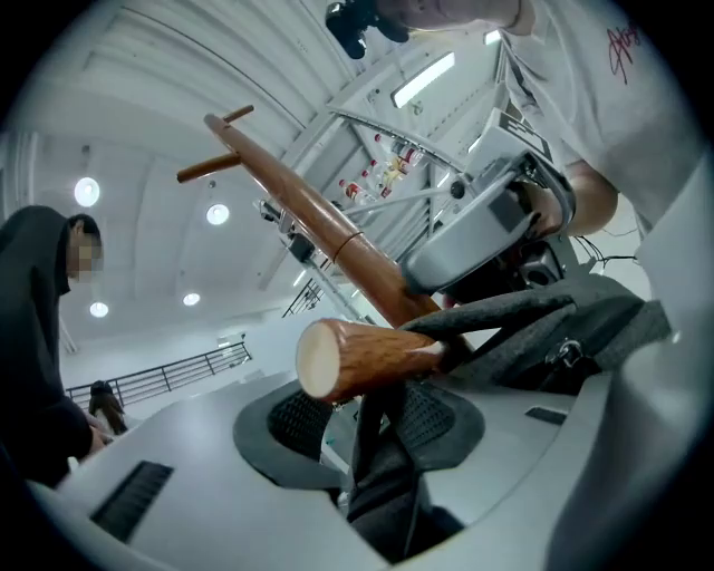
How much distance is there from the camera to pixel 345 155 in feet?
2.413

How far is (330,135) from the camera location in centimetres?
59.8

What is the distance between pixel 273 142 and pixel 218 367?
5.828 metres

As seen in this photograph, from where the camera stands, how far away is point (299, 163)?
2.094 feet

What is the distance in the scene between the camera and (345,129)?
23.87 inches

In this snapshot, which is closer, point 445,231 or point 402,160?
point 445,231

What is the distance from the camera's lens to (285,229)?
62.7cm

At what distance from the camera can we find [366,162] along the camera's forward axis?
0.861m

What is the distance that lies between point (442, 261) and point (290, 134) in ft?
6.358

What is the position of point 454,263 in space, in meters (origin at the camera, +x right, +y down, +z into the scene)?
(0.049, -0.011, 0.077)

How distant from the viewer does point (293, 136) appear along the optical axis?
4.134 feet

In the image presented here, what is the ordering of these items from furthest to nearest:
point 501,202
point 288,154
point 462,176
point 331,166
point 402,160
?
1. point 288,154
2. point 331,166
3. point 402,160
4. point 462,176
5. point 501,202

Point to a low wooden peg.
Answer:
[367,359]

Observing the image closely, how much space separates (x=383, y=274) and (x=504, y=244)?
0.071m

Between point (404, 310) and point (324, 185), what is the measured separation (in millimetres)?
912

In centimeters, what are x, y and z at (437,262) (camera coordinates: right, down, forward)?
(4.0, -1.1, 7.9)

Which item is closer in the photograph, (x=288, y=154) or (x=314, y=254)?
(x=314, y=254)

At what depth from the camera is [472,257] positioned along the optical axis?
0.074 meters
